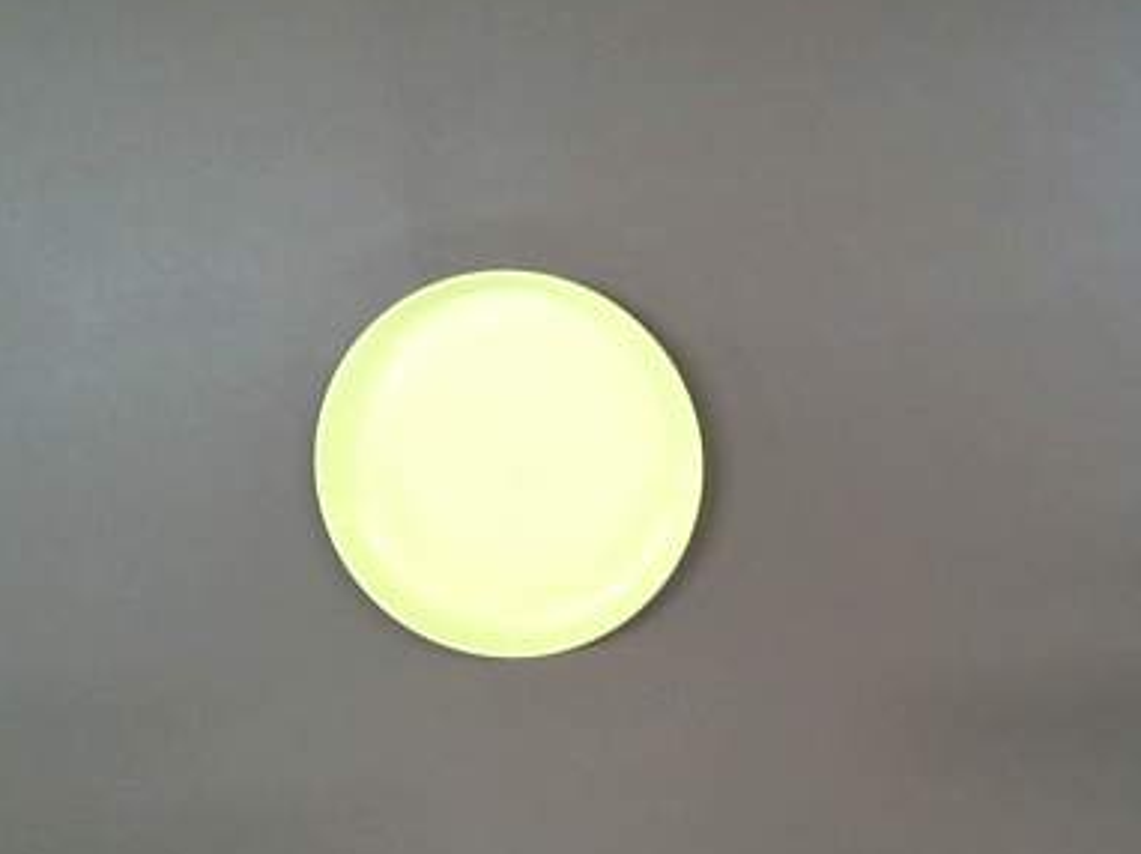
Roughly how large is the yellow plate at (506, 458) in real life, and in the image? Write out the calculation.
True size ~ 18.3 cm
Edge pixels: (371, 326), (646, 601)
Size in the image = sqrt((646 - 371)**2 + (601 - 326)**2) = 389 px
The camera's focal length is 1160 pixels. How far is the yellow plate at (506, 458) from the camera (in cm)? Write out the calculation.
Distance from the camera = focal length * true size / size in the image = 1160 * 18.3 / 389 = 54.6 cm
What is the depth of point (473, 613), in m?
0.565
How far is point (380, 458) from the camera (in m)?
0.557
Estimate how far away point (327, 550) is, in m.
0.568
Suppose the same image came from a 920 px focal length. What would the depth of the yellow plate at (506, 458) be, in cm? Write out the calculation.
Distance from the camera = focal length * true size / size in the image = 920 * 18.3 / 389 = 43.3 cm
